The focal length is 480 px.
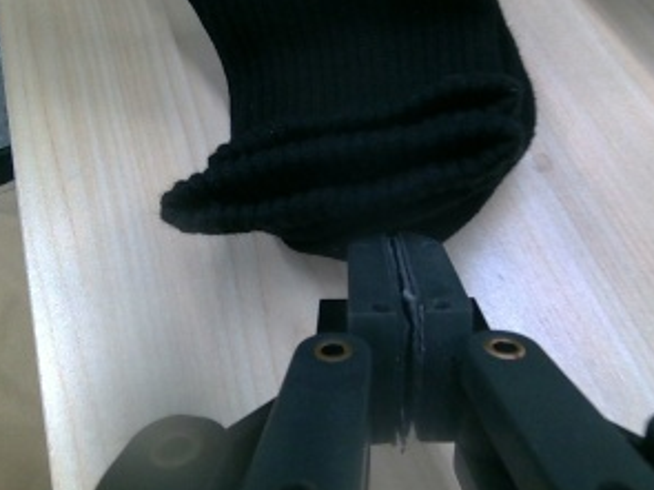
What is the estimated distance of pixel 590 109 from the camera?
138mm

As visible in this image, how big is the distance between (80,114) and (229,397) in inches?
4.32

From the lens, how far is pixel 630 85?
139 millimetres

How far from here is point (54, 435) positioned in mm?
127

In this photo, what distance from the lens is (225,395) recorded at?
0.404 ft

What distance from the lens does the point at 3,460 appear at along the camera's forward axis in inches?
9.44

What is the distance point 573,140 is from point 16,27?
201mm

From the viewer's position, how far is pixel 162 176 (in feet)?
0.495

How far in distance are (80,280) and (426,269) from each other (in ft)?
0.355

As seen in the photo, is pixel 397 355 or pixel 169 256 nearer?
pixel 397 355

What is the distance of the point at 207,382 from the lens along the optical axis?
12.5cm

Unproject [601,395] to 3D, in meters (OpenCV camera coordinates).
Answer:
(0.065, 0.036, 0.110)

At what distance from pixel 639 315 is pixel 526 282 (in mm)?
28

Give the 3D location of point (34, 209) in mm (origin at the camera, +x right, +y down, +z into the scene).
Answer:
(-91, -11, 154)

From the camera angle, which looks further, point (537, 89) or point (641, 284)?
point (537, 89)

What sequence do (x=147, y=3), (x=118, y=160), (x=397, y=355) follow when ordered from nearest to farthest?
(x=397, y=355) → (x=118, y=160) → (x=147, y=3)

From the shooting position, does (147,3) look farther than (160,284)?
Yes

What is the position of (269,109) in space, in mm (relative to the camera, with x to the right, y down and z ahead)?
(-15, -35, 125)

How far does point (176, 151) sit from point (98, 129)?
0.099 ft

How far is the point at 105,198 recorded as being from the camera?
0.496 ft

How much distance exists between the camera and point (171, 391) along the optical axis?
0.126 metres

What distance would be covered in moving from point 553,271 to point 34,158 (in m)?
0.163

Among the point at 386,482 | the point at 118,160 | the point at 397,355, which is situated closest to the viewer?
the point at 397,355
